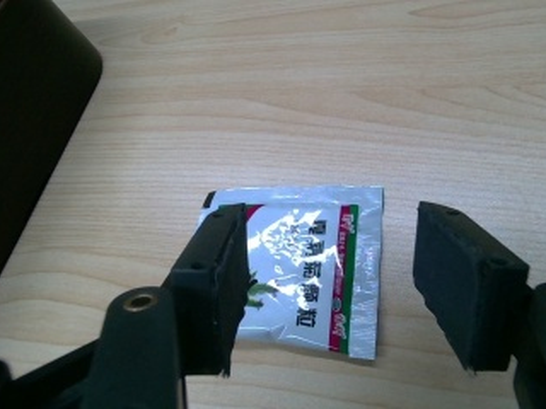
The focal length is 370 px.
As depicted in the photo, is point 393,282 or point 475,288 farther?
point 393,282

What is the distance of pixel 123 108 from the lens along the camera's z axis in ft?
0.780

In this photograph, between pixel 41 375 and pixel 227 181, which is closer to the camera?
pixel 41 375

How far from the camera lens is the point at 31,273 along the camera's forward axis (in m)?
0.202

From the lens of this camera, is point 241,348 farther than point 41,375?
Yes

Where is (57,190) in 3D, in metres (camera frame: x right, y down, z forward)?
(-0.125, -0.008, 0.224)

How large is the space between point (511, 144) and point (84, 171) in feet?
0.728

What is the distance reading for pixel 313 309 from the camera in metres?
0.140

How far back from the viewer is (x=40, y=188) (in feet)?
0.736

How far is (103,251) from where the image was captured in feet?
0.632

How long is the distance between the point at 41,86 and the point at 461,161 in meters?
0.228

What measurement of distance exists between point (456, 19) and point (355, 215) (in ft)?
0.398

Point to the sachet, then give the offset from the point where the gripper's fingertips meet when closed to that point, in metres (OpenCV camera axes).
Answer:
(297,270), offset (-0.007, 0.020, 0.037)

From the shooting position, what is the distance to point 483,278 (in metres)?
0.066

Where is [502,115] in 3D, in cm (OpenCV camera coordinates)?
(10.0, -3.9, 15.4)

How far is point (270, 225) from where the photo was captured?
0.161 m

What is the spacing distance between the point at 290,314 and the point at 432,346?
52 mm

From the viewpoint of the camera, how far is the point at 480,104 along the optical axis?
0.159 meters
